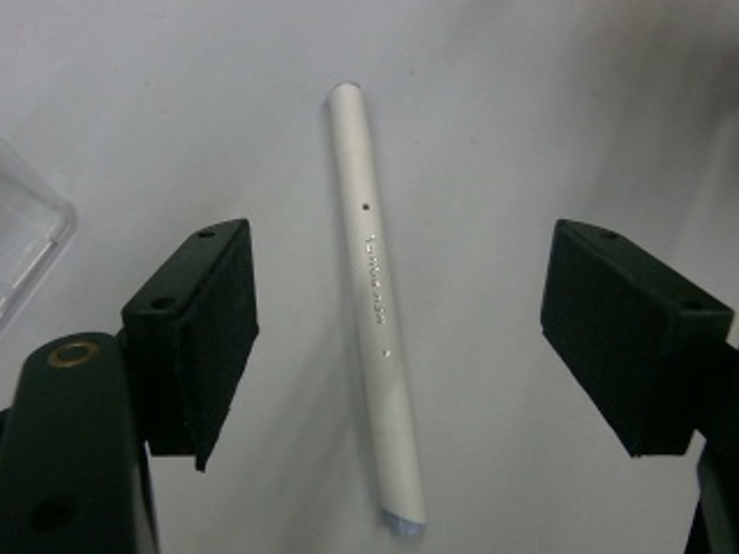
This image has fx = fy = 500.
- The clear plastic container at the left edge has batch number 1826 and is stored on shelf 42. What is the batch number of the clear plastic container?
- 1826
- Can you tell if the white pen seen at (x=375, y=312) is more than 2.6 inches away from the camera? Return a boolean.
- True
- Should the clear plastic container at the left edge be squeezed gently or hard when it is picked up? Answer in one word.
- Gently
- What is the distance between the camera and pixel (x=305, y=372)? Roughly is fine. Spell it out.
- Six inches.
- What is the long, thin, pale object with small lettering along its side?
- A pen or marker
- What's the distance between pixel (x=352, y=354) and pixel (x=633, y=490)? Roughly is fine. Spell it out.
- Four inches.
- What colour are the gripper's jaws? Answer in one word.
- Black
